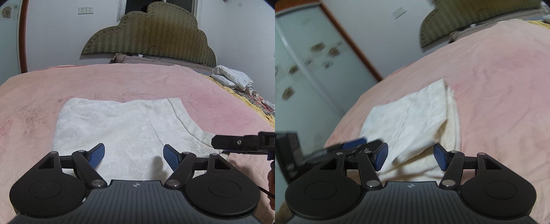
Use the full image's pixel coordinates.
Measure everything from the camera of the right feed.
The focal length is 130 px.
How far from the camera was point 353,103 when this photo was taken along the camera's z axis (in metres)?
1.33

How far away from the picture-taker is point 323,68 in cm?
107.1

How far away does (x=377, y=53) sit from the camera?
60.75 inches

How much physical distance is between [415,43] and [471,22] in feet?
2.35

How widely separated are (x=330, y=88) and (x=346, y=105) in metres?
0.26

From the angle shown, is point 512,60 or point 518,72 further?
point 512,60

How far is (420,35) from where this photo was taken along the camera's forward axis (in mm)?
1248

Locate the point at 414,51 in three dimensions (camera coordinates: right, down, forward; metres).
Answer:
(0.021, -0.792, 1.422)

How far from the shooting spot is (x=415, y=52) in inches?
56.53

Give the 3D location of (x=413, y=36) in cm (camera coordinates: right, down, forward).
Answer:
(0.8, -93.4, 129.9)

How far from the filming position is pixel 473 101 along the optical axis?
0.671 ft

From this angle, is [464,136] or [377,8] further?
[377,8]

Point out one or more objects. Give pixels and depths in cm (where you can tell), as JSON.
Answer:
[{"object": "wardrobe door", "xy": [309, 60], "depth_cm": 92.7}, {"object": "pants", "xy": [412, 120]}]

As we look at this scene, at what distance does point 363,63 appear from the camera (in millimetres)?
1626

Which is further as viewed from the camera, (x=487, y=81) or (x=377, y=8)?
(x=377, y=8)

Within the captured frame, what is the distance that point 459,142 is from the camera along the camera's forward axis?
157mm

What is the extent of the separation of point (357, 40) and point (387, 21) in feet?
1.74

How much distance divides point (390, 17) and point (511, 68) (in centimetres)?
154.3
